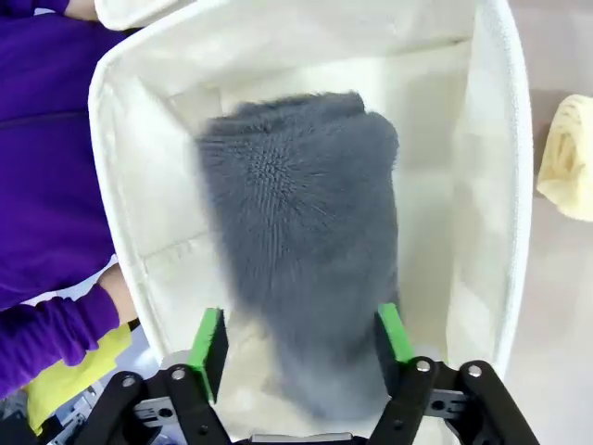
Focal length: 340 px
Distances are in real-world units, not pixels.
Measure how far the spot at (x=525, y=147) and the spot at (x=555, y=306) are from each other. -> 21.3 centimetres
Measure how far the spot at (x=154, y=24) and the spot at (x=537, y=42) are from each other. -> 24.8 centimetres
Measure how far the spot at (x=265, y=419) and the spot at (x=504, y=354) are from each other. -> 19.0 centimetres
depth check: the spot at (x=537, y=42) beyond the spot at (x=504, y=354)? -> yes
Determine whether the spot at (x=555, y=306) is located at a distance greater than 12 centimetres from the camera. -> yes
